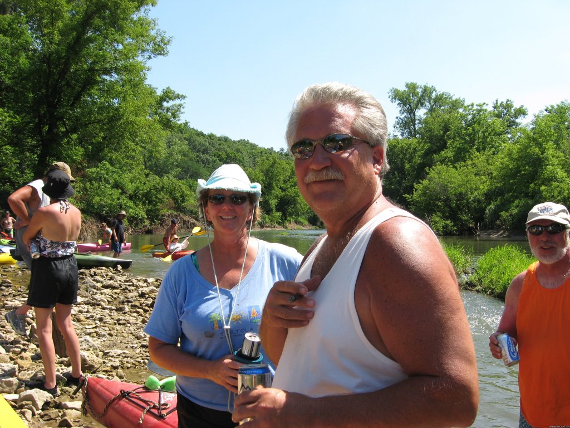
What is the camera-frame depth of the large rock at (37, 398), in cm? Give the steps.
Opposite edges: (21, 392), (50, 402)
Real size across the view ≈ 25.5 cm
Apparent size = √((50 − 21)² + (402 − 392)²) = 31 px
Focal length ≈ 470 px
Distance = focal length × real size ÷ apparent size = 470 × 25.5 ÷ 31 = 386.6 cm
